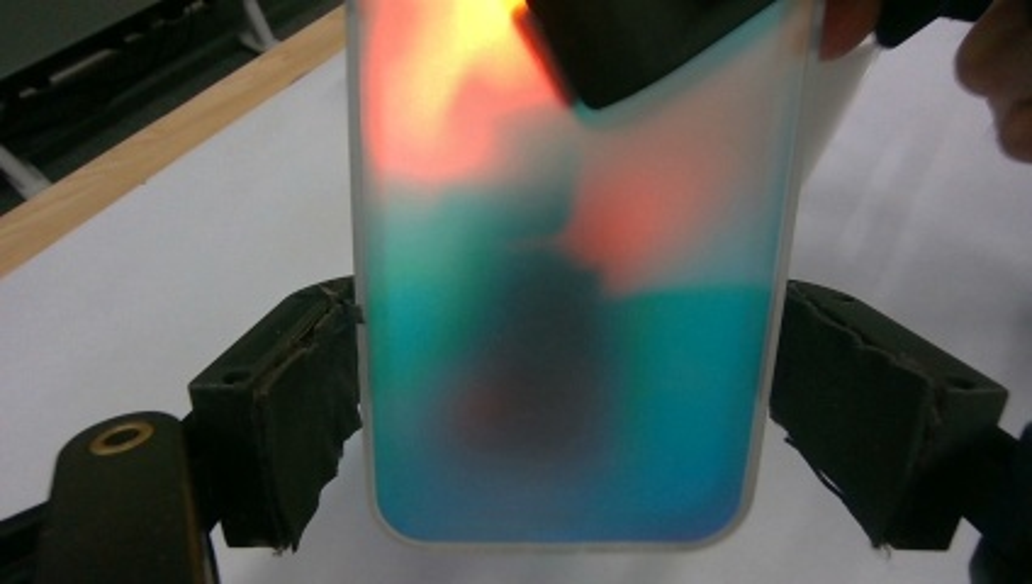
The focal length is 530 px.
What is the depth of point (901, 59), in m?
0.339
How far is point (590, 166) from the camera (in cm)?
8.6
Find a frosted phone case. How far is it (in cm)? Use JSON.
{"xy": [570, 227], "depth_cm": 7.7}
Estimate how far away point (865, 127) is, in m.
0.306
